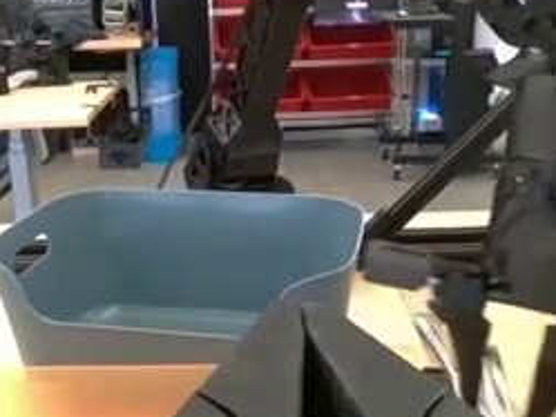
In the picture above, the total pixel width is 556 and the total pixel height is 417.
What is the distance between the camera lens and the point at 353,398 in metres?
0.076

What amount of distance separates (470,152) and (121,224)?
370 mm

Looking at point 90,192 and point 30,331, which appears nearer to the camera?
point 30,331

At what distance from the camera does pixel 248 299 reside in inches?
25.75

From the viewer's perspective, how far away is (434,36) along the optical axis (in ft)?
13.520

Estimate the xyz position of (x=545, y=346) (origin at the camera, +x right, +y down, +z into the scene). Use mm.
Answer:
(148, 77, 409)

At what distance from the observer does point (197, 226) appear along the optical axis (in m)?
0.650

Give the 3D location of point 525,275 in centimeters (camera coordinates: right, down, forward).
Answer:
(12.0, 3.3, 35.9)

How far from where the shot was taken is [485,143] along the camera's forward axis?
0.769 meters

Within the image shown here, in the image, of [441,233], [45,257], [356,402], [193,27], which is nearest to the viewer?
[356,402]

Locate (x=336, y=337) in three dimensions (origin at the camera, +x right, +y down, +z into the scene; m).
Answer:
(0.007, 0.016, 0.092)

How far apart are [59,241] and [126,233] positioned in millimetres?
66

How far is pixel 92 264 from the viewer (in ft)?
2.167

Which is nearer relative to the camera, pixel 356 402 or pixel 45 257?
pixel 356 402

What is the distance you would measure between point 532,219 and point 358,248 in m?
0.188

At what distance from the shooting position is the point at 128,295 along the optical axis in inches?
26.72

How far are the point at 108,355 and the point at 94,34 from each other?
14.244 feet

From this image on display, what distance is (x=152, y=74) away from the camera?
4428mm

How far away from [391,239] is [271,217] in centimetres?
23.9

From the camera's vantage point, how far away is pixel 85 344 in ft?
1.476

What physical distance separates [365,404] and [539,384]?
371 mm

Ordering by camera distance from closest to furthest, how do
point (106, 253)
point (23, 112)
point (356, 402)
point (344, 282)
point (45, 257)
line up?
point (356, 402) < point (344, 282) < point (45, 257) < point (106, 253) < point (23, 112)

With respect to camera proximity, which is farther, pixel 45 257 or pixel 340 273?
pixel 45 257
